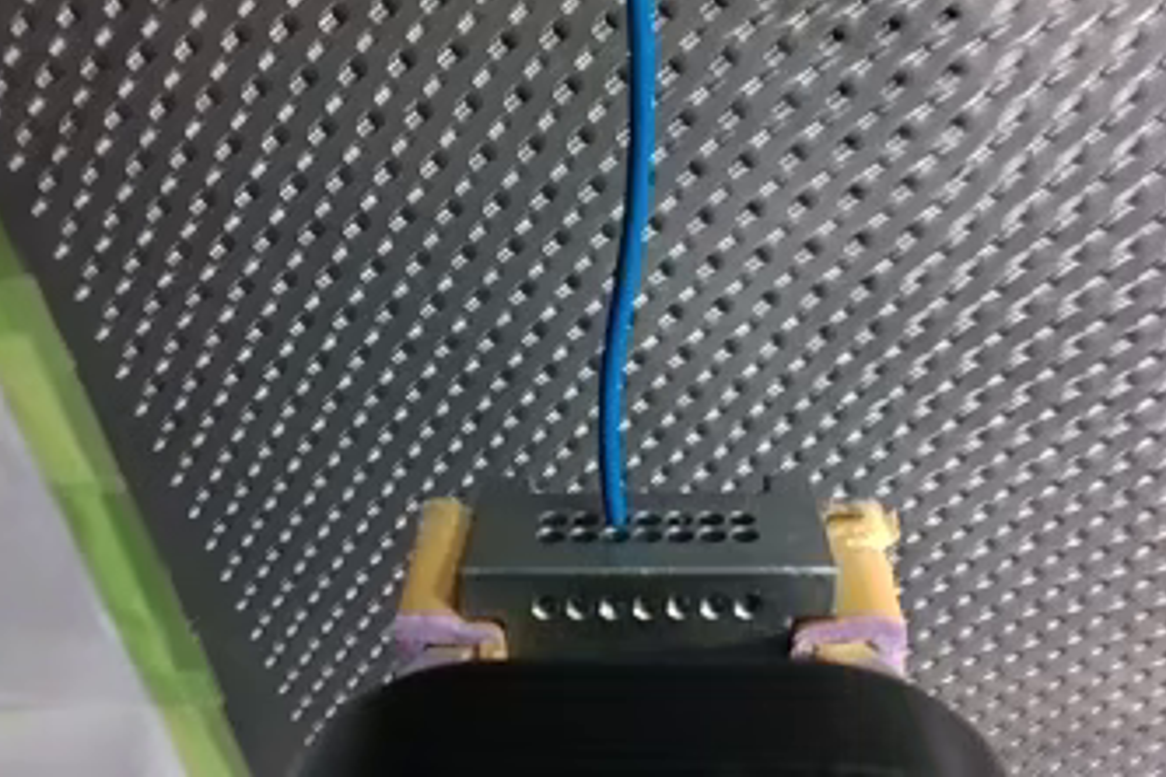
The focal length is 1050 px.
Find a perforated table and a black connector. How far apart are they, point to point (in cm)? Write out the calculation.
Perforated table: at (1031, 201), depth ≈ 40.6 cm
Black connector: at (628, 551), depth ≈ 11.4 cm
Difference in the image plane ≈ 17.6 cm
Depth difference = 40.6 − 11.4 = 29.2 cm
Distance = √(difference in the image plane² + depth difference²) = √(17.6² + 29.2²) = 34.1 cm
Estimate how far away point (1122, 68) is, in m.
0.378
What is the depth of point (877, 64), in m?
0.385
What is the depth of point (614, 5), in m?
0.382
